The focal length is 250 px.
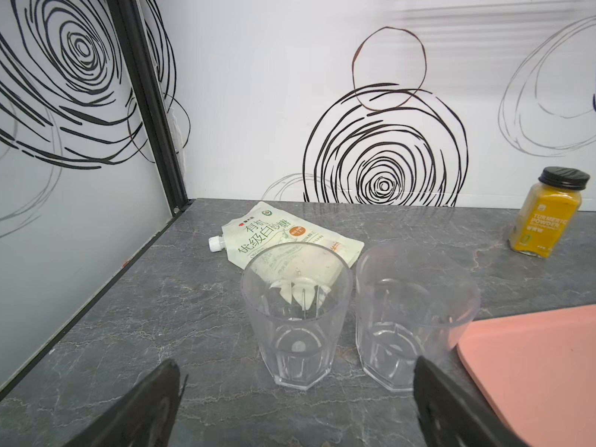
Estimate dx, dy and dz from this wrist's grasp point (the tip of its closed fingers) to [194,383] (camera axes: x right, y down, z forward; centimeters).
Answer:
(-8.9, 7.7, 12.0)

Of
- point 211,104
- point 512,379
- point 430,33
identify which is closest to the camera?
point 512,379

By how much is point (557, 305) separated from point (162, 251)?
499mm

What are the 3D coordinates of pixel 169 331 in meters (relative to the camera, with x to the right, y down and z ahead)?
(-0.133, 0.105, 0.257)

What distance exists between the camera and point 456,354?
0.762 feet

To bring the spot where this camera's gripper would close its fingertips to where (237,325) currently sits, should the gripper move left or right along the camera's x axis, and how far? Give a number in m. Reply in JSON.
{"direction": "left", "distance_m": 0.063}

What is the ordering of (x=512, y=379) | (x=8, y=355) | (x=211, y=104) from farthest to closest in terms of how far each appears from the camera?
(x=211, y=104)
(x=8, y=355)
(x=512, y=379)

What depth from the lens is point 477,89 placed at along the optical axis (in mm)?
425

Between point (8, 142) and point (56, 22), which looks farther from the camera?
point (56, 22)

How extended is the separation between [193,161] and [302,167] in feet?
0.766

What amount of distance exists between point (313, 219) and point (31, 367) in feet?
1.208

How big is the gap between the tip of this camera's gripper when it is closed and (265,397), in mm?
140

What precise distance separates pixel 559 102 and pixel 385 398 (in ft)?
1.744

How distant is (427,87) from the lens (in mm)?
432

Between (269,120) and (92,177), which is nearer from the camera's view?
(92,177)

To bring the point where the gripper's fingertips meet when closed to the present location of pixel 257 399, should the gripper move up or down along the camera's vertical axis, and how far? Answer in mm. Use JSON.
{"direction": "down", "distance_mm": 83}

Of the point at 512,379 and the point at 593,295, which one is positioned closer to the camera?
the point at 512,379

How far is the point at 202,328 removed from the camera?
0.850 ft

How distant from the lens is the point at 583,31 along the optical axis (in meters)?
0.375

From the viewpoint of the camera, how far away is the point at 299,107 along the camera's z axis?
0.469 metres

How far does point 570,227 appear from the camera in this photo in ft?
1.329

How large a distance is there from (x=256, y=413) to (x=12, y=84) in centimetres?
39.8

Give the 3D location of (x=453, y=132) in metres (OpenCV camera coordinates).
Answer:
(0.283, -0.156, 0.458)

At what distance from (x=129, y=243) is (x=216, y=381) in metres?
0.325

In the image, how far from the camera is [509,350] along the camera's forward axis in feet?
0.753

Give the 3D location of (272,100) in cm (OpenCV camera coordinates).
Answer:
(-4.8, -21.4, 46.9)

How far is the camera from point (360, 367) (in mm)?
225
